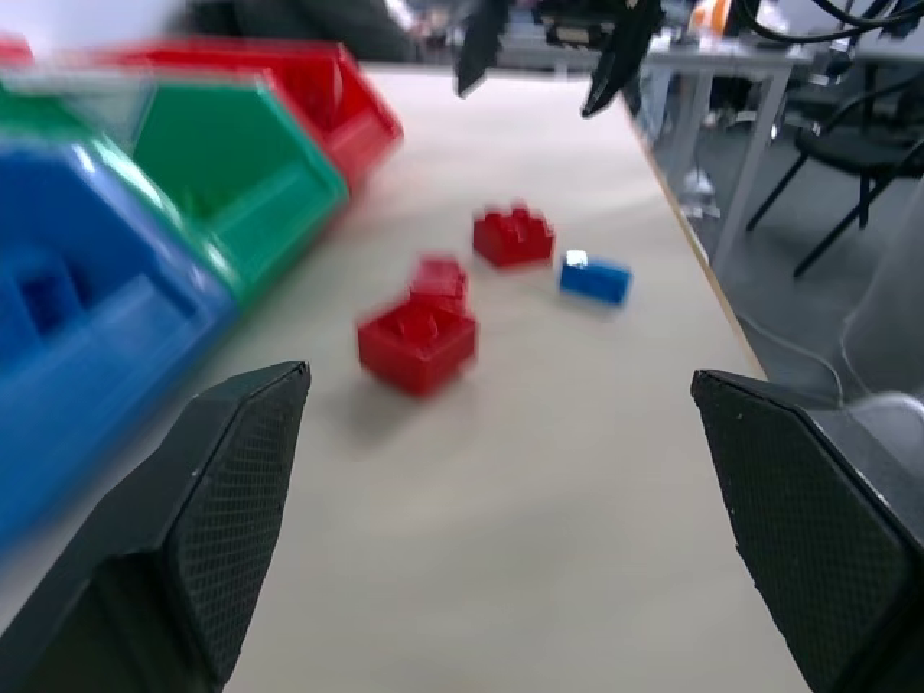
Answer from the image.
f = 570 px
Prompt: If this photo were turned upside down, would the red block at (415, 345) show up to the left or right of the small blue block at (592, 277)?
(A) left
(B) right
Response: B

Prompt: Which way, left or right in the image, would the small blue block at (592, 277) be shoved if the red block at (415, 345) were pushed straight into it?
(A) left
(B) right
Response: B

